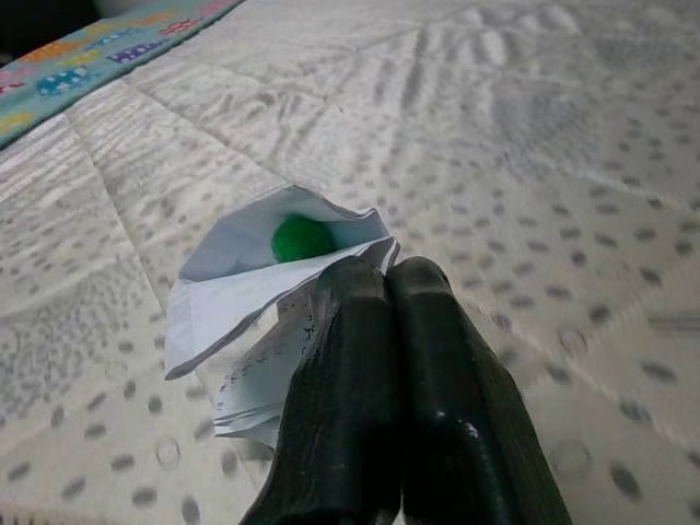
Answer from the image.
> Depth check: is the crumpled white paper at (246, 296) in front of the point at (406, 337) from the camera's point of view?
no
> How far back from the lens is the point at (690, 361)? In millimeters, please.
approx. 140 mm
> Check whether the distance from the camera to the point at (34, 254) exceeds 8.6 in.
yes
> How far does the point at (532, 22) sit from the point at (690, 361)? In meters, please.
approx. 0.41 m
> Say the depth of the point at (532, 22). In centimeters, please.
approx. 44 cm
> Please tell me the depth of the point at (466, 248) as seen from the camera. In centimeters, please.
approx. 20 cm
